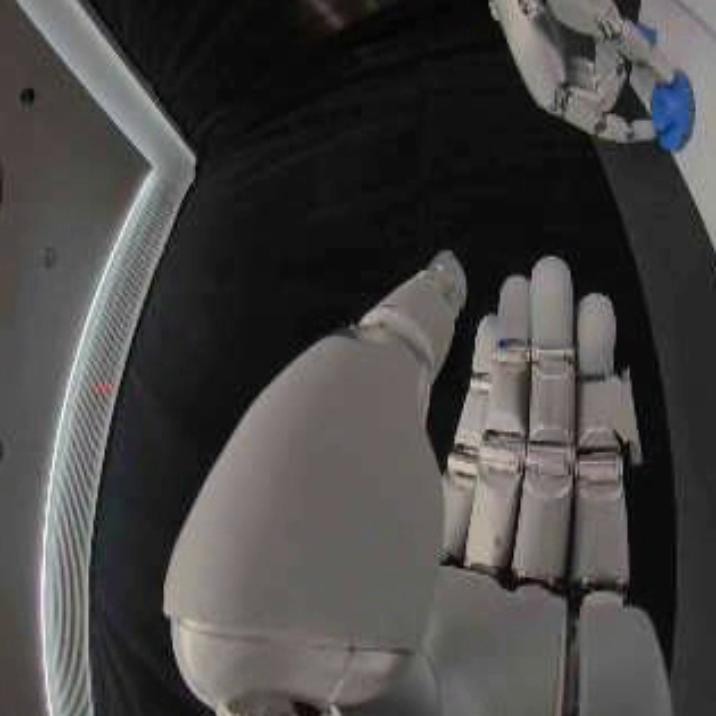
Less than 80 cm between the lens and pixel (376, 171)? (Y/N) N
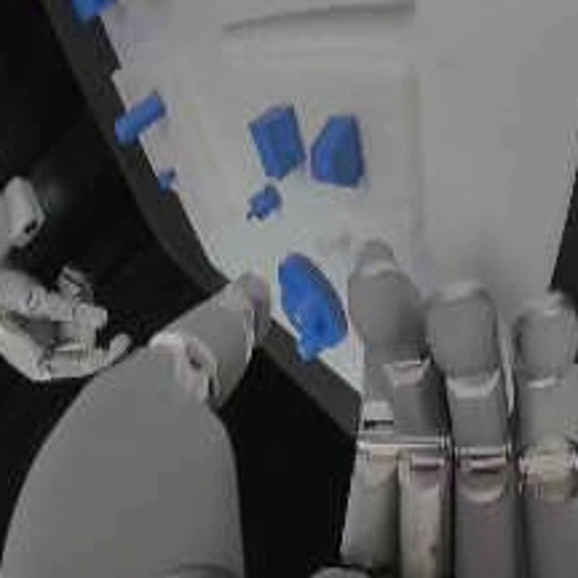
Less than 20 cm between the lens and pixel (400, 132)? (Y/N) Y
